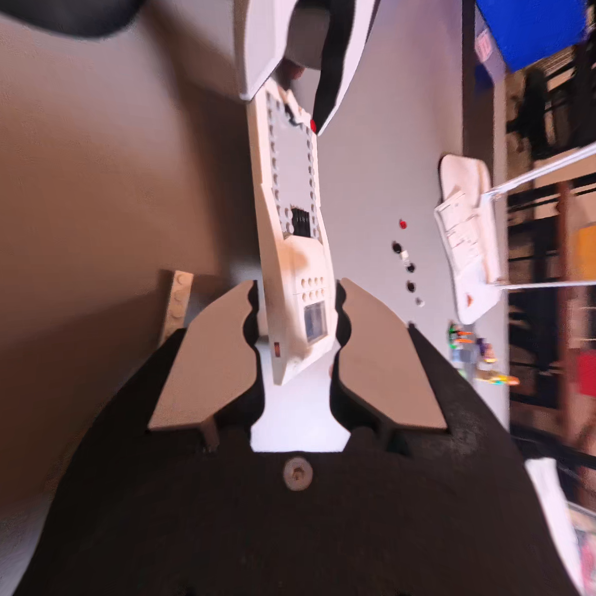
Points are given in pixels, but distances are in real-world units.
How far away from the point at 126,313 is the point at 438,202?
34.4cm

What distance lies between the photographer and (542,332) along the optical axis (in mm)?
1257

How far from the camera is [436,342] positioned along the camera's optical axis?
29.7 centimetres

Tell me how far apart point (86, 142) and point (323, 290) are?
13.7 cm

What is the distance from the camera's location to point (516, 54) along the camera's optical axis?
0.475 m

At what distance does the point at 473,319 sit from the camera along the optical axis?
35.8 centimetres

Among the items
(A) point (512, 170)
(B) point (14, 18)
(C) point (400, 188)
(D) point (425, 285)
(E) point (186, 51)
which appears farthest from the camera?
(A) point (512, 170)

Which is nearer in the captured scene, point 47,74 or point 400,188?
point 47,74

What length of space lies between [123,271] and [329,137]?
17.9 centimetres

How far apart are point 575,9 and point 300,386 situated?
0.707 m

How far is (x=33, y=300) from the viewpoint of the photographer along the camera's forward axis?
0.099 m

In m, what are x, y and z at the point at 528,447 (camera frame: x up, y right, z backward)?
(-0.695, 1.068, -1.160)

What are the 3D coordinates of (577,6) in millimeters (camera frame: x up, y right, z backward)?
(453, 434, -388)

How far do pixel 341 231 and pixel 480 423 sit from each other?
167mm

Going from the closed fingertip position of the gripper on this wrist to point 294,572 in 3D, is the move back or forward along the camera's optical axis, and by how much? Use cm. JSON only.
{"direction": "back", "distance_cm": 10.6}

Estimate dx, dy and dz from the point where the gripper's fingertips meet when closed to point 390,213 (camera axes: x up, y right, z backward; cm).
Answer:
(7.6, 9.3, -10.4)

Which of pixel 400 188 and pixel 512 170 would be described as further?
pixel 512 170

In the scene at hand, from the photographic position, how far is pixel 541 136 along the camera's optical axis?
1757mm

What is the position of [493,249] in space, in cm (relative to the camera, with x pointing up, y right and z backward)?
(7.8, 31.4, -40.2)

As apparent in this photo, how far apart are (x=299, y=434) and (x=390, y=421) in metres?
0.131

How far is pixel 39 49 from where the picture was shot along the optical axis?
0.103 m

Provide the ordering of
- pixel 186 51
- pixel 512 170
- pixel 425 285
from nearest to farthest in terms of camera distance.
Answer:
pixel 186 51 → pixel 425 285 → pixel 512 170

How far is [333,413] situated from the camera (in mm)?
78

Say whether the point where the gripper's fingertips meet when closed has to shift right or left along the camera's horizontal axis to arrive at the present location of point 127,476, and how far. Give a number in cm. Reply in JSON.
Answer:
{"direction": "left", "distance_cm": 3.5}

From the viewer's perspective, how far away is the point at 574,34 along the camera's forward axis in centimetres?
42.8

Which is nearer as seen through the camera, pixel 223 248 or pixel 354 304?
pixel 354 304

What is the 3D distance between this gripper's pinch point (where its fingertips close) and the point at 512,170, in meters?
4.012
